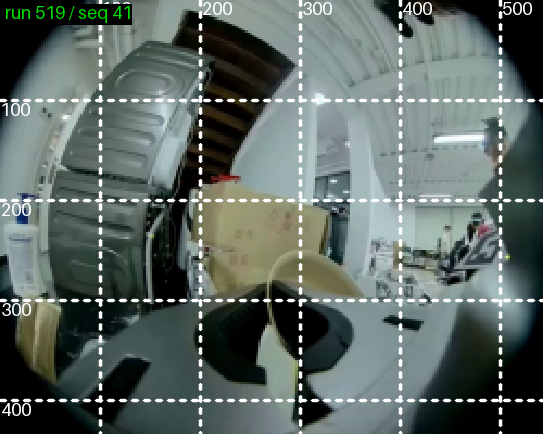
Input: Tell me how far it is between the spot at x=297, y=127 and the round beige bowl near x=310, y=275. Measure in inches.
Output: approx. 46.4 inches
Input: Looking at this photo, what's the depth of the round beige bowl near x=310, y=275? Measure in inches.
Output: approx. 5.6 inches
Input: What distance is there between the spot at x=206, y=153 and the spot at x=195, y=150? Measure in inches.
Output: approx. 6.0 inches
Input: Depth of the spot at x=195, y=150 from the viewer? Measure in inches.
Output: approx. 57.2 inches
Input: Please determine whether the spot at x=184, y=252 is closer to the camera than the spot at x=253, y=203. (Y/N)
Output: N
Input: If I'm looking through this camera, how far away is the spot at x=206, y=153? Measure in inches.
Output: approx. 60.7 inches
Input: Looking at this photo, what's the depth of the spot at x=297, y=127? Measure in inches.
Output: approx. 37.5 inches
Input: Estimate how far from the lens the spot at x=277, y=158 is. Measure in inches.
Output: approx. 43.6 inches
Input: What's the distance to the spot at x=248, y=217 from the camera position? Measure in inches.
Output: approx. 13.7 inches
